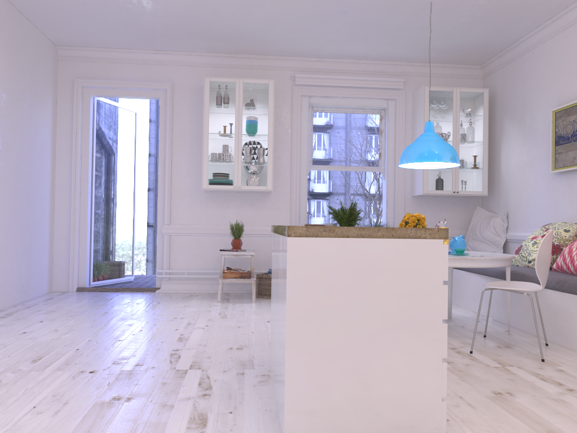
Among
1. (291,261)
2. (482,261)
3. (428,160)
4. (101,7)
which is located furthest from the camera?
(101,7)

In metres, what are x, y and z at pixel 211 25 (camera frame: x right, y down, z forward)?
(-0.82, -2.01, 5.27)

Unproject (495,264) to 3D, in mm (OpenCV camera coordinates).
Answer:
(1552, 357, 3745)

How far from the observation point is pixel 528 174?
17.8 feet

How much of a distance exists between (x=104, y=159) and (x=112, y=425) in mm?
4976

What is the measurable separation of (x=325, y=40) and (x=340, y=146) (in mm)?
1391

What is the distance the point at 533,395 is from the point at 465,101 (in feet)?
14.1

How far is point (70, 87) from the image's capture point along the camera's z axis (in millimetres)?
6033

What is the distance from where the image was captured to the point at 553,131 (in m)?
4.90

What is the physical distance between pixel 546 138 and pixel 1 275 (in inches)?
218

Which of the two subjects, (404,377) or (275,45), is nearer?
(404,377)

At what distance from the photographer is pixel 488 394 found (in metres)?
2.53

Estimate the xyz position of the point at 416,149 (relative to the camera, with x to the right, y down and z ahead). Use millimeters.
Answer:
(1139, -593, 4439)

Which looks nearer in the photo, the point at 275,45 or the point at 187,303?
the point at 187,303

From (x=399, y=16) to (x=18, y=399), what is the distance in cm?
453

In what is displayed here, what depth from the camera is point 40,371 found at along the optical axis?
9.22 ft

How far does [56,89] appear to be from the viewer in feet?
19.7

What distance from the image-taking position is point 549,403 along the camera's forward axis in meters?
2.42

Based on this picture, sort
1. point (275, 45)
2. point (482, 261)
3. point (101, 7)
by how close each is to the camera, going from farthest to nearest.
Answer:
point (275, 45) > point (101, 7) > point (482, 261)

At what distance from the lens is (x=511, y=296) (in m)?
4.34

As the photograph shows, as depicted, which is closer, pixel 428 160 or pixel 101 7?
pixel 428 160

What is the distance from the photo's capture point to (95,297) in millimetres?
5574

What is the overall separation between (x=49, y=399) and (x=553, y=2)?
508cm
